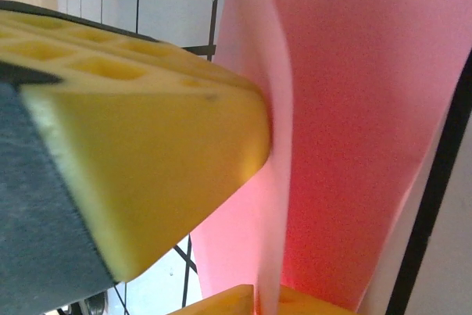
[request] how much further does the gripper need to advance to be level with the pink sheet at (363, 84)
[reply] 1.0 centimeters.
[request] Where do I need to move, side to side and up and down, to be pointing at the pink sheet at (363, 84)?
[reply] Right: 2.6 centimeters, up: 6.1 centimeters.
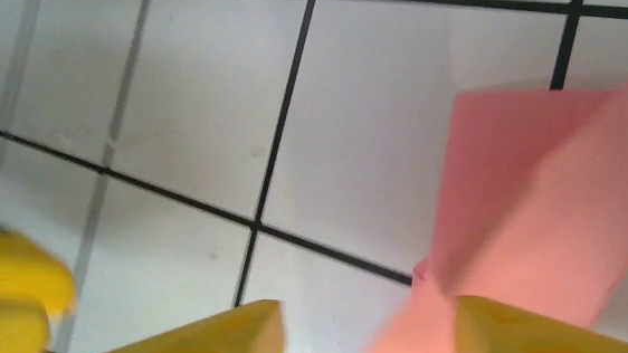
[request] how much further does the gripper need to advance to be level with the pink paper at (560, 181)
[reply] 5.3 centimeters.
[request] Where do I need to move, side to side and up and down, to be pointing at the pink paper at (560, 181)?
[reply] Right: 6.2 centimeters, up: 0.4 centimeters.
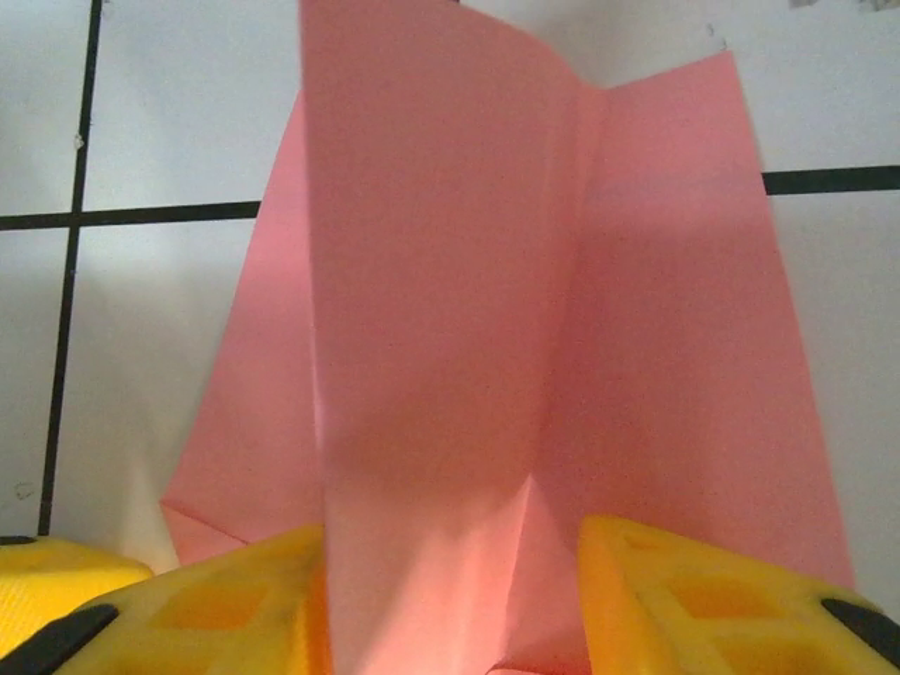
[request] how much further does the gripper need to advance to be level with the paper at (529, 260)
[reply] 2.4 centimeters.
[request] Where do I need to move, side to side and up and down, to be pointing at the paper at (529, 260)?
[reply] Right: 1.2 centimeters, up: 4.2 centimeters.
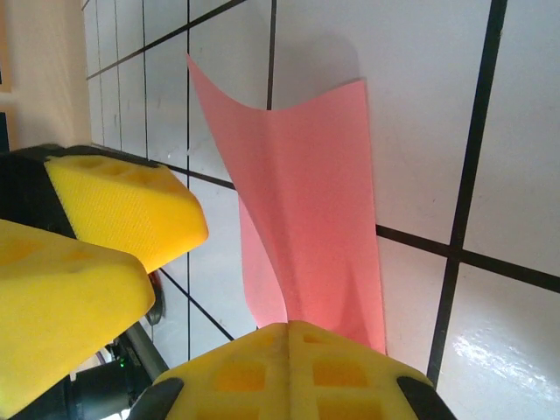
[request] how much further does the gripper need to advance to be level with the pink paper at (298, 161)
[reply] 6.7 centimeters.
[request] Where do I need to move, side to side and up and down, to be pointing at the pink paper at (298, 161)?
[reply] Right: 0.5 centimeters, up: 2.9 centimeters.
